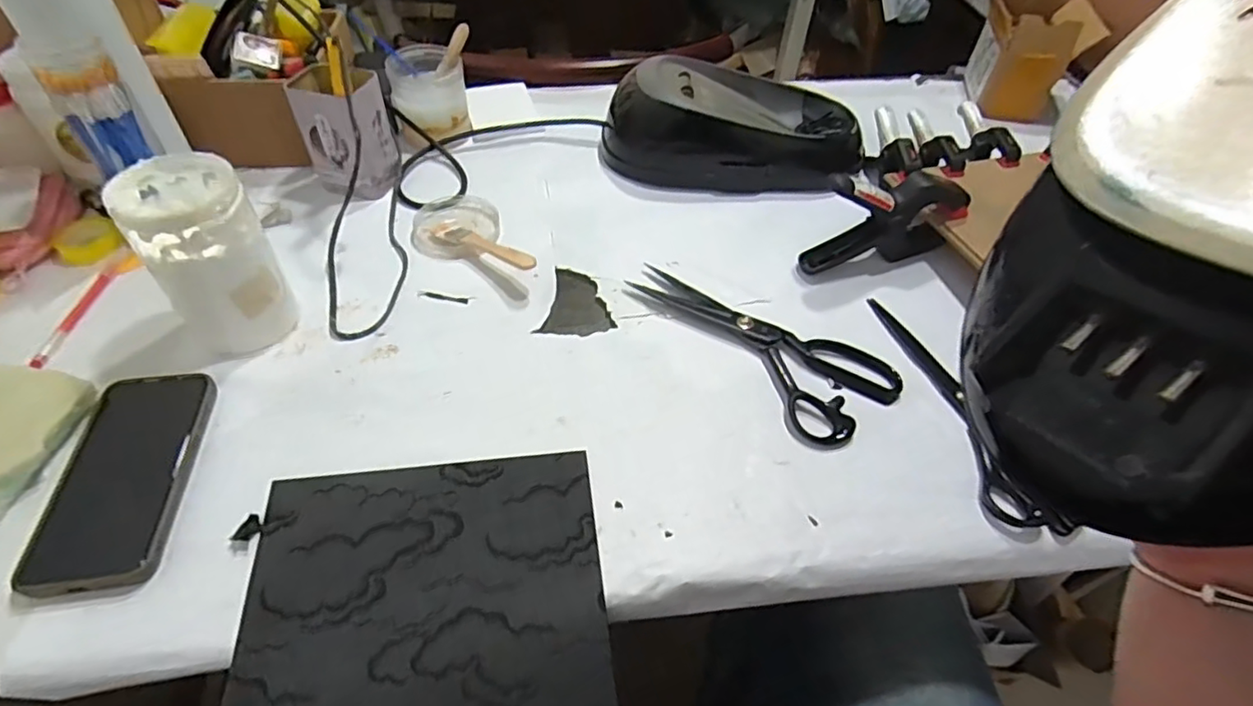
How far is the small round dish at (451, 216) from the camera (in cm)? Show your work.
Edge pixels: (412, 227), (500, 227)
Real size ≈ 9.2 cm
Size in the image = 500 − 412 = 88 px
Focal length ≈ 610 px
Distance = focal length × real size ÷ size in the image = 610 × 9.2 ÷ 88 = 63.8 cm
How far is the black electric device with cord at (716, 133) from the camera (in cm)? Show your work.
Edge pixels: (609, 108), (860, 166)
Real size ≈ 30.3 cm
Size in the image = √((860 − 609)² + (166 − 108)²) = 258 px
Distance = focal length × real size ÷ size in the image = 610 × 30.3 ÷ 258 = 71.6 cm
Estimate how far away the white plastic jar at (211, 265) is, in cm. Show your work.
Edge pixels: (149, 158), (275, 344)
Real size ≈ 17.9 cm
Size in the image = √((275 − 149)² + (344 − 158)²) = 225 px
Distance = focal length × real size ÷ size in the image = 610 × 17.9 ÷ 225 = 48.5 cm
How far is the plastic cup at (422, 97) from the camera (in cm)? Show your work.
Edge pixels: (437, 44), (437, 139)
Real size ≈ 11.3 cm
Size in the image = 139 − 44 = 95 px
Distance = focal length × real size ÷ size in the image = 610 × 11.3 ÷ 95 = 72.6 cm
